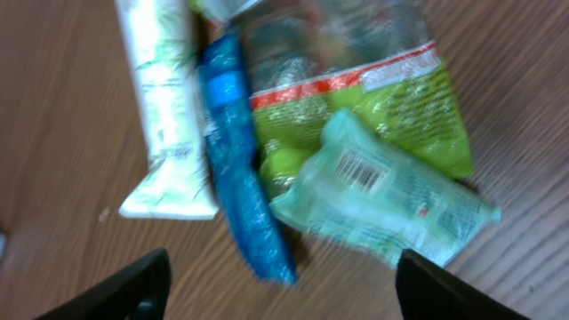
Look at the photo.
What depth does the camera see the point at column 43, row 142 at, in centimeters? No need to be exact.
Its depth is about 30 cm.

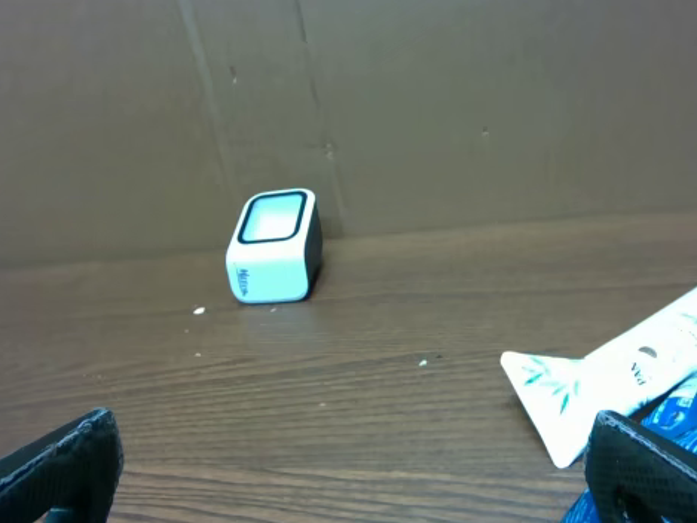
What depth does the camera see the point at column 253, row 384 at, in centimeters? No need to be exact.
Its depth is about 41 cm.

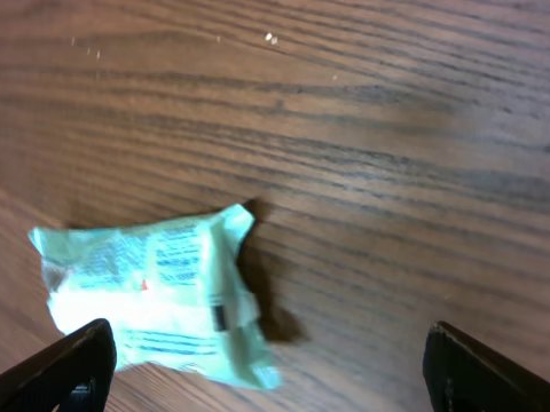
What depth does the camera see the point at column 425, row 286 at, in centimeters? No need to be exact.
Its depth is about 15 cm.

